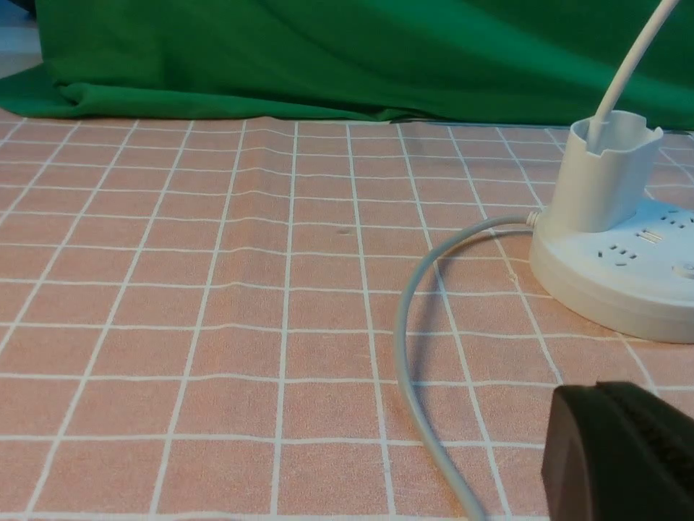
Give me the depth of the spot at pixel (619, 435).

9.5 cm.

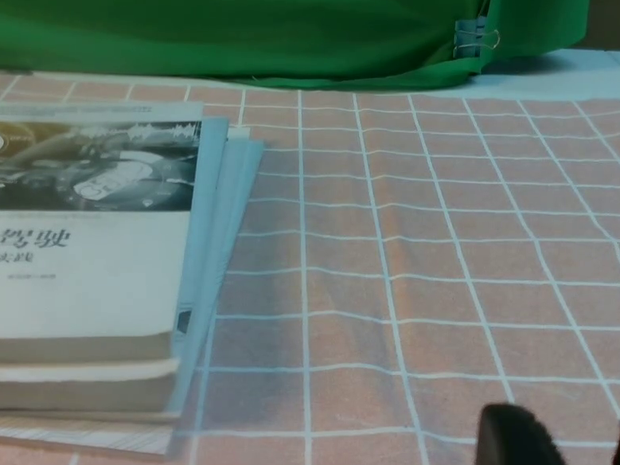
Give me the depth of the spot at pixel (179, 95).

57.1 cm.

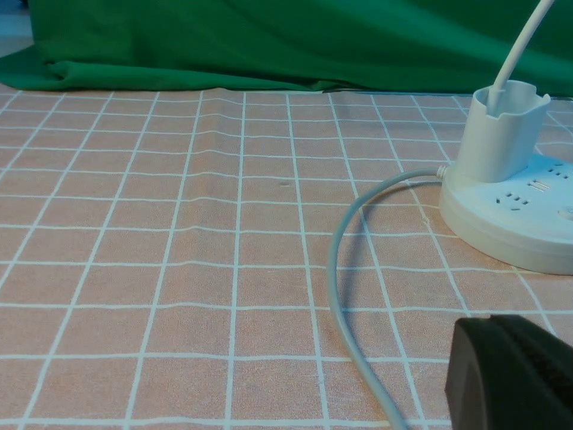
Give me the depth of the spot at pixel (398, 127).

55.8 cm.

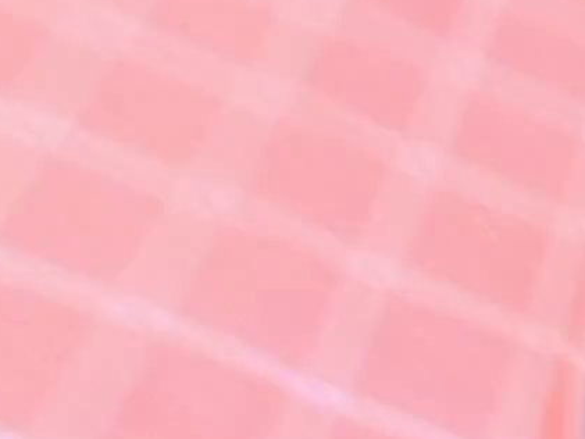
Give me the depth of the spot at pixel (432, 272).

31.5 cm.

